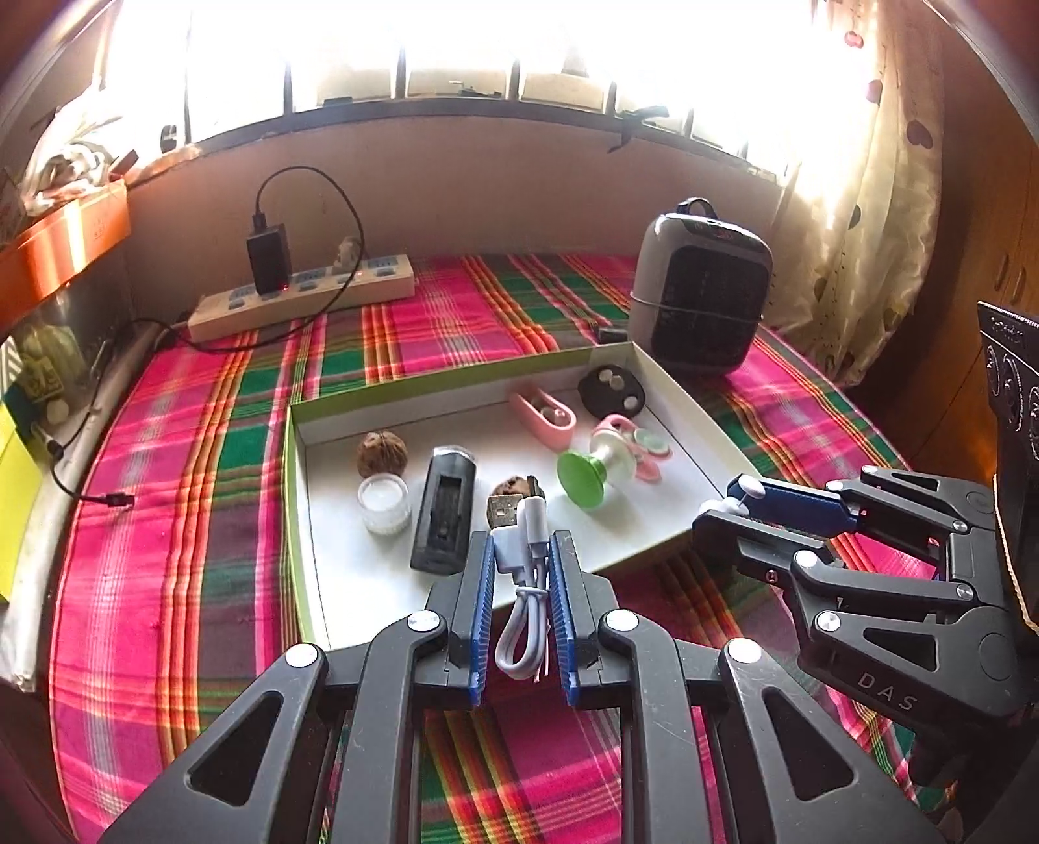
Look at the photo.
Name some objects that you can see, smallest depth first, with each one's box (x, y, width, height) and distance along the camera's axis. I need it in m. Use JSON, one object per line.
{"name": "black plastic device", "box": [410, 445, 66, 130], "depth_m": 0.172}
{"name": "white shallow box", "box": [282, 343, 475, 306], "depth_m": 0.172}
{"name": "clear plastic container", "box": [358, 473, 53, 63], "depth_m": 0.188}
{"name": "green suction cup toy", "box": [557, 429, 79, 81], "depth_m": 0.205}
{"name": "pink plastic clip", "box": [595, 414, 76, 69], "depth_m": 0.238}
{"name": "pink plastic clip", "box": [509, 386, 68, 66], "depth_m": 0.253}
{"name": "black portable speaker", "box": [628, 199, 144, 174], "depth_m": 0.264}
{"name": "black oval object", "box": [578, 364, 68, 56], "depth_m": 0.264}
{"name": "black power adapter", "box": [246, 212, 46, 83], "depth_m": 0.306}
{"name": "power strip", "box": [188, 254, 227, 87], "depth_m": 0.316}

